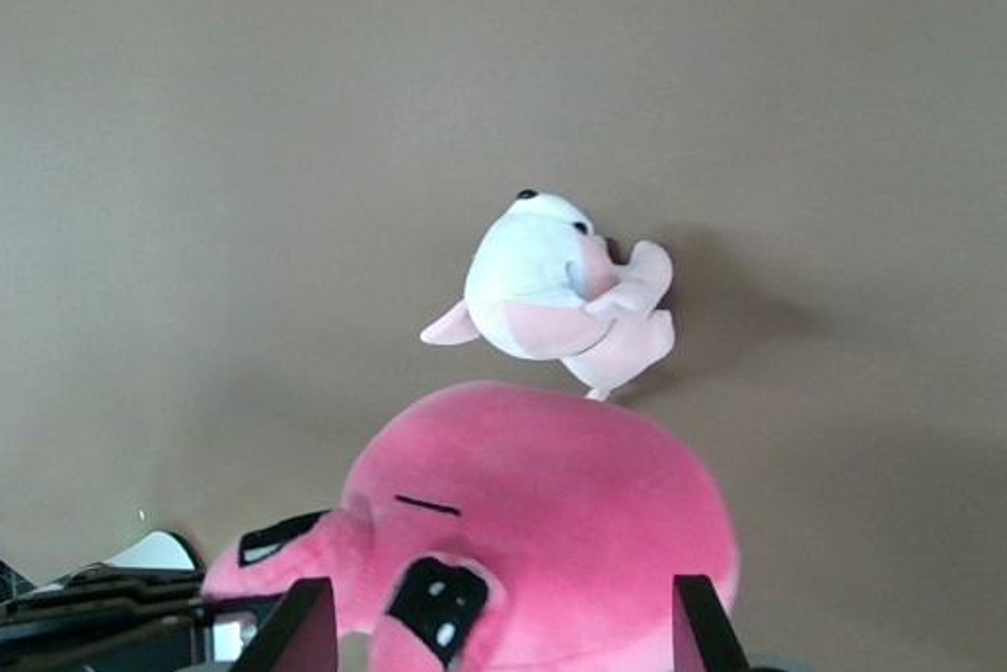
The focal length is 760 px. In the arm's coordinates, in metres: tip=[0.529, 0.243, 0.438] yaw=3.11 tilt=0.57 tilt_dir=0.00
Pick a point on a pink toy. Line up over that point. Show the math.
Pink toy: pixel (505, 540)
Spot straight below the gripper: (869, 337)
Error right in the image ≈ -0.071 m
Error up in the image ≈ -0.037 m
Image right, in the arm's axes = (cos(yaw), sin(yaw)) = (cos(3.11), sin(3.11)) = (-1.000, 0.032)
Image up, in the arm's axes = (-sin(yaw), cos(yaw)) = (-0.032, -1.000)
Move = error right × image right + error up × image up = -0.071 × (-1.000, 0.032) + (-0.037) × (-0.032, -1.000) = (0.072, 0.035) m
New position = tip + move = (0.529, 0.243) + (0.072, 0.035) = (0.601, 0.278) m
Distance to move = √(0.072² + 0.035²) = 0.080 m
Already lined up (within 0.02 m)? 0.080 ≥ 0.02, so no
